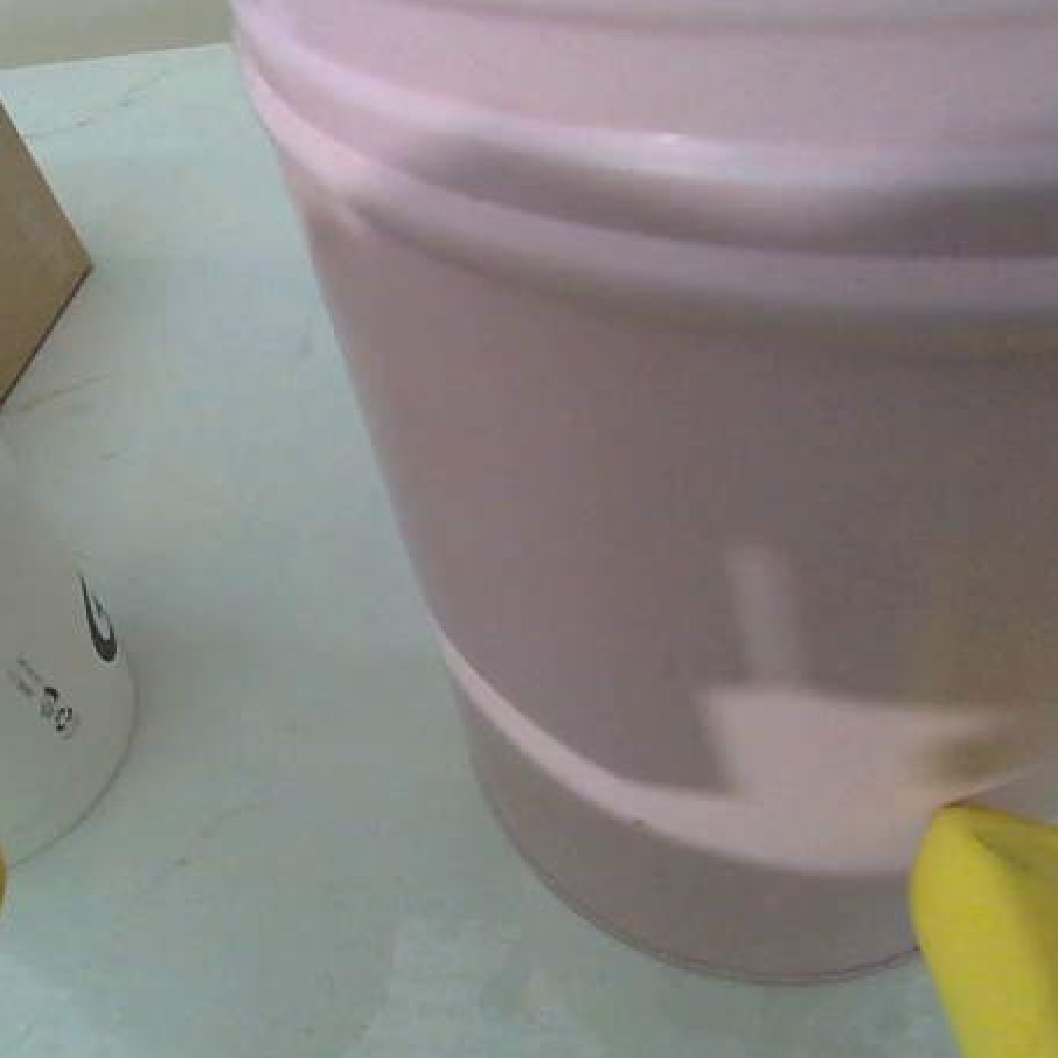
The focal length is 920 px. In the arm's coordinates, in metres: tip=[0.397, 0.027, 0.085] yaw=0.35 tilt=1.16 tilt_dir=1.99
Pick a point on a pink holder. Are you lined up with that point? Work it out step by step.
Pink holder: at (750, 545)
Going straight down, the gripper lands at: (520, 1005)
Error right in the image ≈ 0.025 m
Error up in the image ≈ 0.001 m
Image right, in the arm's axes = (cos(yaw), sin(yaw)) = (cos(0.35), sin(0.35)) = (0.939, 0.343)
Image up, in the arm's axes = (-sin(yaw), cos(yaw)) = (-0.343, 0.939)
Move = error right × image right + error up × image up = 0.025 × (0.939, 0.343) + 0.001 × (-0.343, 0.939) = (0.023, 0.010) m
New position = tip + move = (0.397, 0.027) + (0.023, 0.010) = (0.420, 0.037) m
Length of the move = √(0.023² + 0.010²) = 0.025 m
Lined up (within 0.02 m)? 0.025 ≥ 0.02, so no
